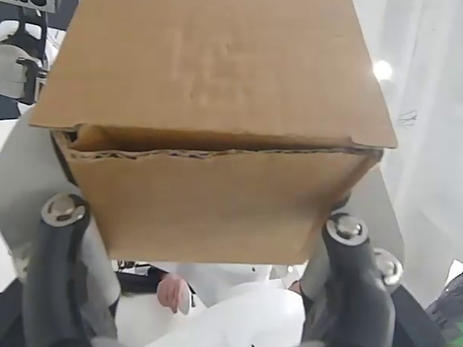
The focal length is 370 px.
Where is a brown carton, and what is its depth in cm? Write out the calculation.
Location: (210, 104)
Edges: (40, 97), (388, 116)
Span in pixels = sqrt((388 - 40)**2 + (116 - 97)**2) = 349 px
Physical span ~ 7.9 cm
Depth = focal length * physical span / span in pixels = 370 * 7.9 / 349 = 8.4 cm
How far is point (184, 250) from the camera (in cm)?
12.4
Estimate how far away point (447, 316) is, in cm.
40.7
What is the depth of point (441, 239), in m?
6.010
